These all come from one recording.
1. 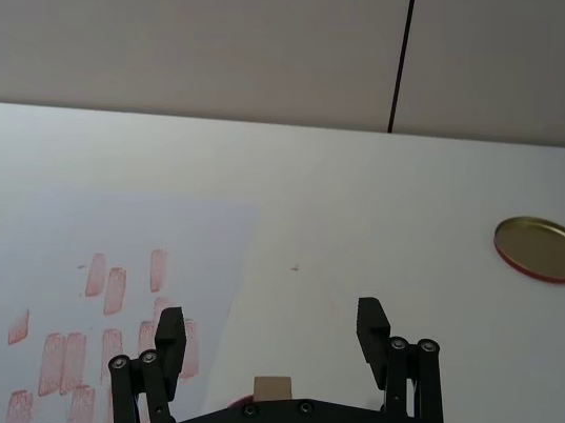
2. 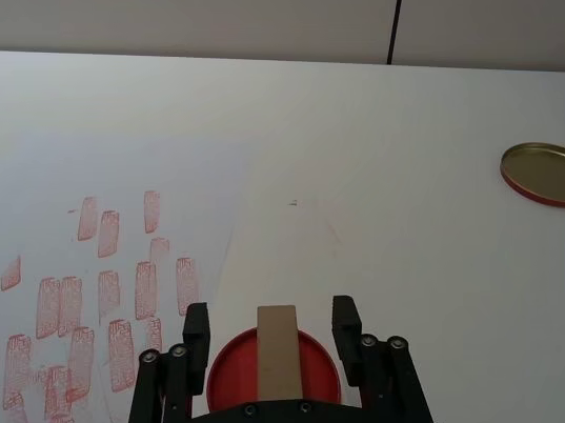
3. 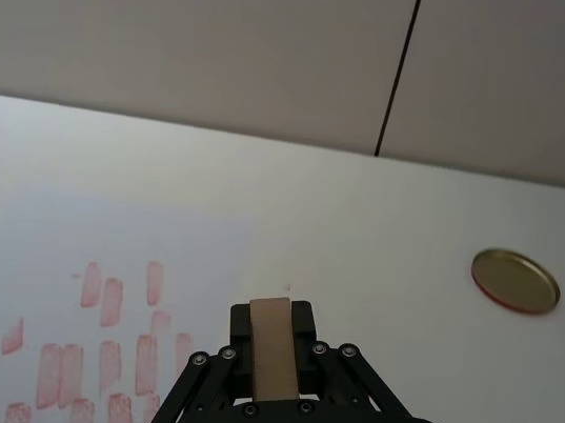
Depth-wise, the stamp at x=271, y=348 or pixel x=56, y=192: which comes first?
stamp at x=271, y=348
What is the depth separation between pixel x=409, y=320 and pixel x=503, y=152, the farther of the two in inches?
6.1
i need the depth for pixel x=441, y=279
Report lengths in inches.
14.1
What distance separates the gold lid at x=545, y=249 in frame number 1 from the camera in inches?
13.3
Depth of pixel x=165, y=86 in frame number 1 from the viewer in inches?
19.5
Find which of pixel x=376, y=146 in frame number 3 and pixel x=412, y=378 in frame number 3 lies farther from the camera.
pixel x=376, y=146 in frame number 3
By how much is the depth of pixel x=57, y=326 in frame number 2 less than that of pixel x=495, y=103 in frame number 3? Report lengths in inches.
8.2
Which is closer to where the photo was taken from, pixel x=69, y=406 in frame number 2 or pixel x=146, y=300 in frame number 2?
pixel x=69, y=406 in frame number 2
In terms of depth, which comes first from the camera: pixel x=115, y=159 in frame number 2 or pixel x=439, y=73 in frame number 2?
pixel x=115, y=159 in frame number 2
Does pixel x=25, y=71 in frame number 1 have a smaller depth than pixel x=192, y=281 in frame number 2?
no
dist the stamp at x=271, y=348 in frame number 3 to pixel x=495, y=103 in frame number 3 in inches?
16.4
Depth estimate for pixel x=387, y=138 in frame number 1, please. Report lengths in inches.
18.1
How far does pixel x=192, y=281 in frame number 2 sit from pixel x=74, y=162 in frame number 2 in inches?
6.0
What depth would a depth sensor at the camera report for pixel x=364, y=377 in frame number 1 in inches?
10.3
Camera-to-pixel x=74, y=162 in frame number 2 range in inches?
13.0
